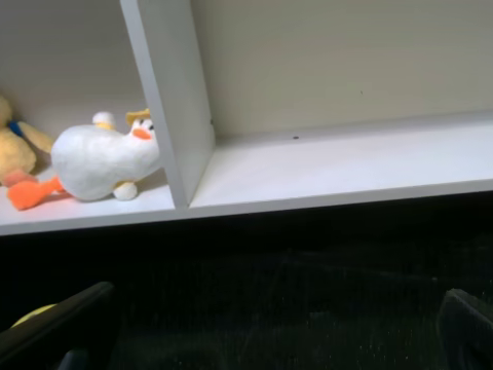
- You're trying to reach the duck at pixel <102, 158>. Move left or right?
- Left for the duck at pixel <102, 158>.
